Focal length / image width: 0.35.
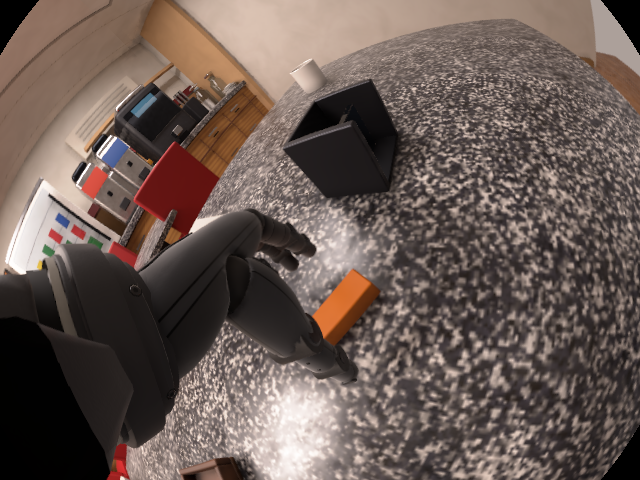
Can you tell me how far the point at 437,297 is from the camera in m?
0.157

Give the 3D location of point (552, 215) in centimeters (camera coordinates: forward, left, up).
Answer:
(11.8, -20.4, 2.2)

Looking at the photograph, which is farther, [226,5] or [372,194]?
[226,5]

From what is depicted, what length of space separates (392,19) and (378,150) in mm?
2322

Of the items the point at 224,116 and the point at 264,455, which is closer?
the point at 264,455

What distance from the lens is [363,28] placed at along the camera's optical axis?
1487 millimetres

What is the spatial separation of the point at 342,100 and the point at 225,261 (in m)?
0.261

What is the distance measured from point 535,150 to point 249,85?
3.198 meters

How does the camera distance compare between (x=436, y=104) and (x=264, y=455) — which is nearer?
(x=264, y=455)

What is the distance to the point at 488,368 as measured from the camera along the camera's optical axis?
0.350 feet

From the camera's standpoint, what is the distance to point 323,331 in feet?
0.566

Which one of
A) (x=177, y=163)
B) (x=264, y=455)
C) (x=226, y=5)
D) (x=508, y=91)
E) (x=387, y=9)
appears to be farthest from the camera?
(x=226, y=5)

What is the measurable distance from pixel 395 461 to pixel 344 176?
278 millimetres

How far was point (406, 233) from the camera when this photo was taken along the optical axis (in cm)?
20.3

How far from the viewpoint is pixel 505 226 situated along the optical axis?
146 millimetres

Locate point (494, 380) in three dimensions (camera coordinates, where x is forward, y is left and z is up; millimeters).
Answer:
(99, -122, -98)

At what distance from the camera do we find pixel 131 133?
1444 mm

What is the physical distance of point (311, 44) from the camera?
1.806 meters

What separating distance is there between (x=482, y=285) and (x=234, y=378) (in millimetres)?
285

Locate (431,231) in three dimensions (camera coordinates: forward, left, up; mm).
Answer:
(188, -103, 8)

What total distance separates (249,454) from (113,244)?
1995 mm

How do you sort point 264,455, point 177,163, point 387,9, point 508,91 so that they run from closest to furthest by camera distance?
1. point 264,455
2. point 508,91
3. point 177,163
4. point 387,9

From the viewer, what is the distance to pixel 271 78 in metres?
2.361
